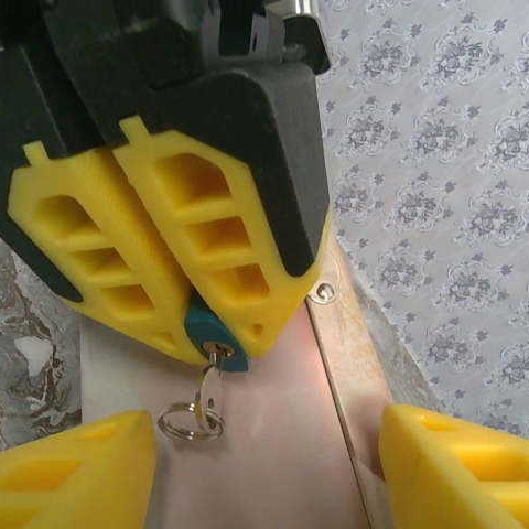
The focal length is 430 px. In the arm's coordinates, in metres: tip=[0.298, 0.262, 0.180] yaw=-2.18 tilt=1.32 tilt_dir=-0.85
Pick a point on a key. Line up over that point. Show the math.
Key: at (215, 353)
Going straight down, the gripper lands at: (209, 454)
Offset right in the picture ≈ -0.013 m
Offset up in the picture ≈ 0.015 m
Picture right, in the arm's axes = (cos(yaw), sin(yaw)) = (cos(-2.18), sin(-2.18)) = (-0.572, -0.820)
Picture up, in the arm's axes = (-sin(yaw), cos(yaw)) = (0.820, -0.572)
Move = offset right × picture right + offset up × picture up = -0.013 × (-0.572, -0.820) + 0.015 × (0.820, -0.572) = (0.020, 0.002) m
Target = tip + move = (0.298, 0.262) + (0.020, 0.002) = (0.318, 0.264) m
Length of the move = √(0.020² + 0.002²) = 0.02010 m
Lined up before moving (within 0.02 m)? 0.02010 ≥ 0.02, so no
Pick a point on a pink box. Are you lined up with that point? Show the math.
Pink box: at (272, 456)
Going straight down, the gripper lands at: (209, 454)
Offset right in the picture ≈ 0.010 m
Offset up in the picture ≈ -0.002 m
Picture right, in the arm's axes = (cos(yaw), sin(yaw)) = (cos(-2.18), sin(-2.18)) = (-0.572, -0.820)
Picture up, in the arm's axes = (-sin(yaw), cos(yaw)) = (0.820, -0.572)
Move = offset right × picture right + offset up × picture up = 0.010 × (-0.572, -0.820) + (-0.002) × (0.820, -0.572) = (-0.007, -0.007) m
Target = tip + move = (0.298, 0.262) + (-0.007, -0.007) = (0.291, 0.255) m
Length of the move = √((-0.007)² + (-0.007)²) = 0.010 m
Lined up (within 0.02 m)? 0.010 < 0.02, so yes
